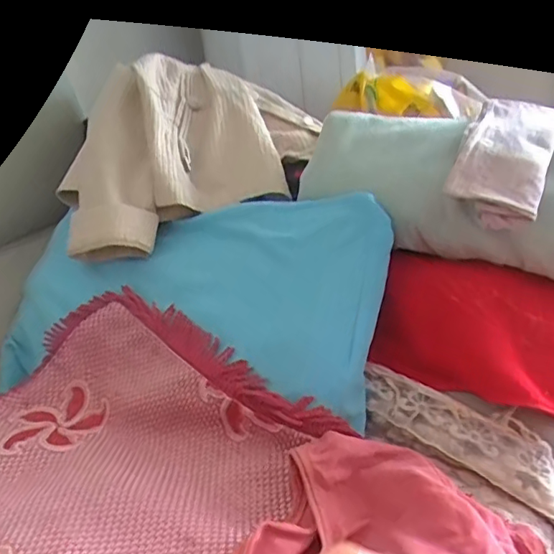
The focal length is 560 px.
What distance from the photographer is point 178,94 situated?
796mm

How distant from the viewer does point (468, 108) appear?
1036 mm

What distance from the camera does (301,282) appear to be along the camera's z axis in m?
0.622

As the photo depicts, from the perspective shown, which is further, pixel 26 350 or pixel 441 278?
pixel 26 350

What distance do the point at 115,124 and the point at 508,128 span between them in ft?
1.578

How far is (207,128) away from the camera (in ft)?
2.514

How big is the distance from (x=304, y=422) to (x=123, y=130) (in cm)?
44.5

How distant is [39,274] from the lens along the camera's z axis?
0.741 meters

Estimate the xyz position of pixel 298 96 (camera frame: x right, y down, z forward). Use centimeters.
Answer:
(4.6, -38.1, 118.6)

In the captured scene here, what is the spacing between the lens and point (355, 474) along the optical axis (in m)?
0.480

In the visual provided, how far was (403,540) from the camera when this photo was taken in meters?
0.406

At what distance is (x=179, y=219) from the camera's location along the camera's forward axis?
27.77 inches

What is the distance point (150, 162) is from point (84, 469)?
37.6 cm

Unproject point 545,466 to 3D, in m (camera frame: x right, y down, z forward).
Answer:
(0.238, 0.168, 0.498)

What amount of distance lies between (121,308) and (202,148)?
9.45 inches

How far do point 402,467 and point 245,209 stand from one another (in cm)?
33.9

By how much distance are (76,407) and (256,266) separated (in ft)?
0.880

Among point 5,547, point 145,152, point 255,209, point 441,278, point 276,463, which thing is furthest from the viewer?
point 145,152

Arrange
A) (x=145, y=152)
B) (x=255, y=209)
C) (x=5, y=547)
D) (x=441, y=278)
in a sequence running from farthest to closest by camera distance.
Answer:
(x=145, y=152), (x=255, y=209), (x=441, y=278), (x=5, y=547)

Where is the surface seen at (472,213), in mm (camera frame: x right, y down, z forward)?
(205, -66, 588)

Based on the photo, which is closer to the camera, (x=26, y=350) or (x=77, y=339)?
(x=77, y=339)

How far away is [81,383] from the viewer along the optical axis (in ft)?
2.187

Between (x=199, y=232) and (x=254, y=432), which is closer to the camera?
(x=254, y=432)
